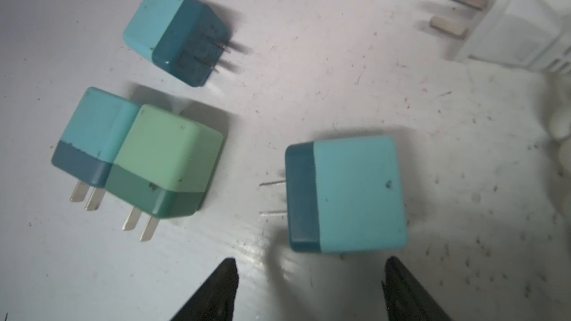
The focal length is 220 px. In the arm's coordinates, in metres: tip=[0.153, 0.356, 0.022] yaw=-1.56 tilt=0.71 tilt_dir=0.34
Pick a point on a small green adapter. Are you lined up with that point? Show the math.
Small green adapter: pixel (160, 174)
Spot straight below the gripper: (316, 258)
Offset right in the picture ~ -0.068 m
Offset up in the picture ~ 0.037 m
Picture right, in the arm's axes = (cos(yaw), sin(yaw)) = (cos(-1.56), sin(-1.56)) = (0.011, -1.000)
Picture up, in the arm's axes = (-sin(yaw), cos(yaw)) = (1.000, 0.011)
Move = offset right * picture right + offset up * picture up = -0.068 * (0.011, -1.000) + 0.037 * (1.000, 0.011) = (0.036, 0.068) m
Target = tip + move = (0.153, 0.356) + (0.036, 0.068) = (0.189, 0.424) m
Distance to move = sqrt(0.036**2 + 0.068**2) = 0.077 m
Lined up (within 0.02 m)? 0.077 >= 0.02, so no
